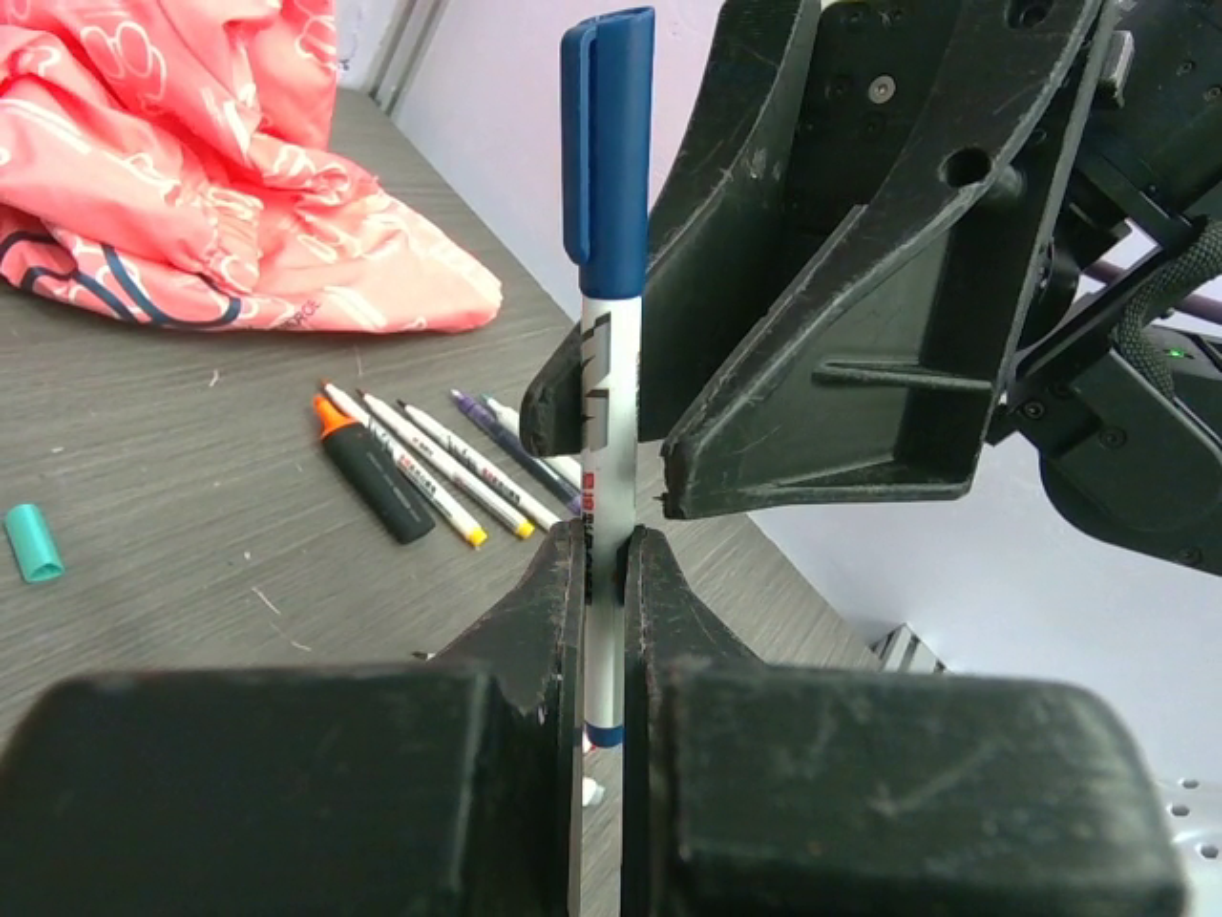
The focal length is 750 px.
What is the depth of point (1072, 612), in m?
0.58
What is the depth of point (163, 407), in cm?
36.9
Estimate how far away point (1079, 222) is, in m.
0.21
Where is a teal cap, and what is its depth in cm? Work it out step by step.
Location: (27, 530)
Opposite edges: (19, 507), (45, 579)
Size in pixels = √((45 − 19)² + (579 − 507)²) = 77 px
Actual size ≈ 3.1 cm
Distance = focal length × actual size / size in pixels = 750 × 3.1 / 77 = 30.2 cm
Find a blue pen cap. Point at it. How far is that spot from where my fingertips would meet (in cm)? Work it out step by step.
Where the fingertips would meet: at (601, 546), depth ≈ 14.9 cm
Blue pen cap: at (608, 48), depth ≈ 10.4 cm
Ahead = object depth − fingertip depth = 10.4 − 14.9 = -4.5 cm
Right of the fingertips ≈ 0.2 cm
Down from the fingertips ≈ -7.5 cm
Straight-line distance = √(ahead² + right² + down²) = √((-4.5)² + 0.2² + (-7.5)²) = 8.7 cm
